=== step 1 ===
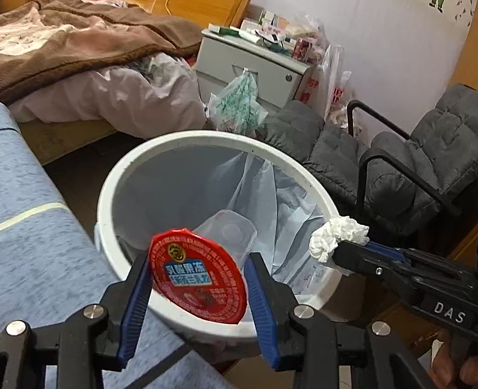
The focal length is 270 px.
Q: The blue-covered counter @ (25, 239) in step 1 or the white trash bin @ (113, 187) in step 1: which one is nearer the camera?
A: The blue-covered counter.
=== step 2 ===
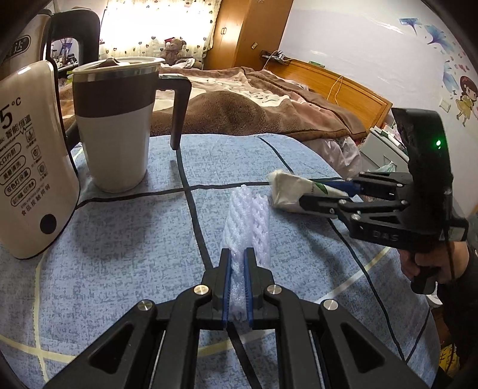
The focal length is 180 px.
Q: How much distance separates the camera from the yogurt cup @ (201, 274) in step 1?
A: 10.0 cm.
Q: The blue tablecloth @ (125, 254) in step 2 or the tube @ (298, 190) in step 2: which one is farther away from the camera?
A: The tube.
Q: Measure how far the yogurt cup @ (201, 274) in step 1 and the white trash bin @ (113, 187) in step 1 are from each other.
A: 16.5 cm.
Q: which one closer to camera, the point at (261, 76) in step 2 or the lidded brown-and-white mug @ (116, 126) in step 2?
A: The lidded brown-and-white mug @ (116, 126) in step 2.
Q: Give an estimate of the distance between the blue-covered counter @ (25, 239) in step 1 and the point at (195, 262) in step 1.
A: 15.0 cm.
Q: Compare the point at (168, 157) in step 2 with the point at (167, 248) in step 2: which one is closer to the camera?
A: The point at (167, 248) in step 2.
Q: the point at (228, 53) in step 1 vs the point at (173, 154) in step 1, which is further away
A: The point at (228, 53) in step 1.
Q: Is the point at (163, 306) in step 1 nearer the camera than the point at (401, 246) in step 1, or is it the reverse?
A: The point at (163, 306) in step 1.
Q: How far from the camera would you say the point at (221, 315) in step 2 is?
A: 6.8 cm.
